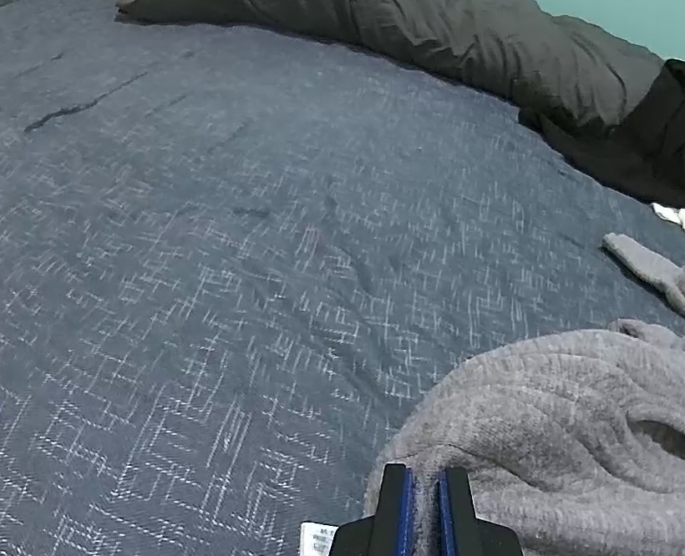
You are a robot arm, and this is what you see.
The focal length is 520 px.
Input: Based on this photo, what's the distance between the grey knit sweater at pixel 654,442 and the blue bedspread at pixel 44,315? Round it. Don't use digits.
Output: twenty-five centimetres
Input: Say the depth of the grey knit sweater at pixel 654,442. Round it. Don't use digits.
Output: thirteen centimetres
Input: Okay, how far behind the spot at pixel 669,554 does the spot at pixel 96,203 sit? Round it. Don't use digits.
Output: nineteen centimetres
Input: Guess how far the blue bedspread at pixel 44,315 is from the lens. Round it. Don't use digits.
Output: twenty-one centimetres
